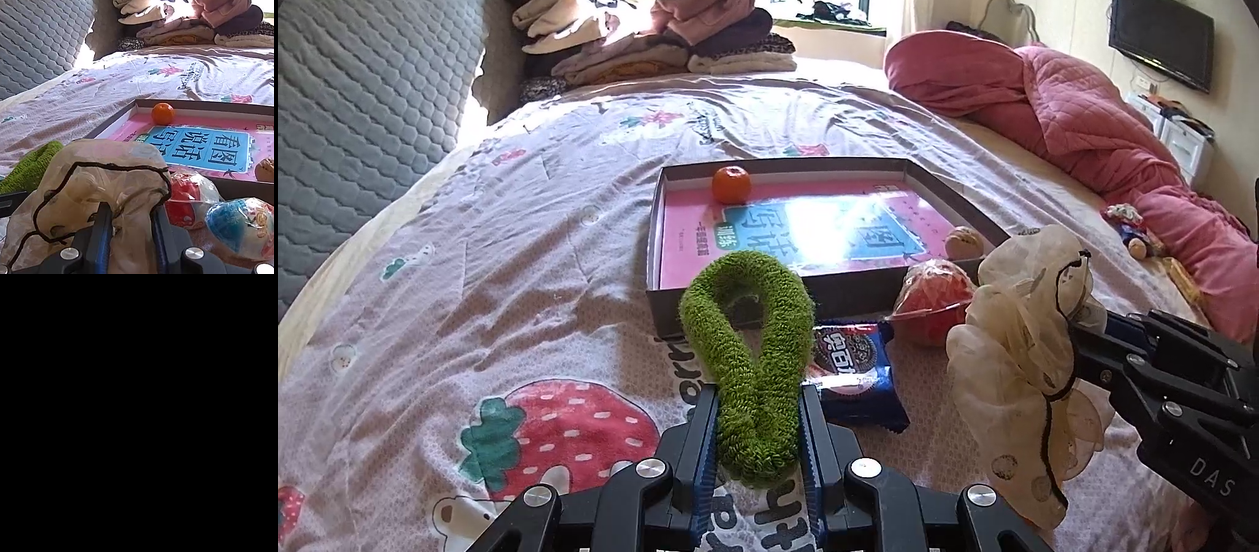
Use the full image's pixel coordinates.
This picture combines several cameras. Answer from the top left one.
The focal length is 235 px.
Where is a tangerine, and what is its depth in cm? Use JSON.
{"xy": [163, 113], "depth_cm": 40.8}
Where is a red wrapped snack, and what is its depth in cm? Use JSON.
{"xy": [187, 200], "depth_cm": 17.7}
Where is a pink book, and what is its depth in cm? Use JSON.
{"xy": [211, 144], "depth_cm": 33.2}
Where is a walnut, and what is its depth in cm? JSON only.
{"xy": [269, 170], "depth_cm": 21.7}
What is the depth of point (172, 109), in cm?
41.1
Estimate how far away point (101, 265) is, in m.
0.072
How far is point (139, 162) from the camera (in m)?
0.106
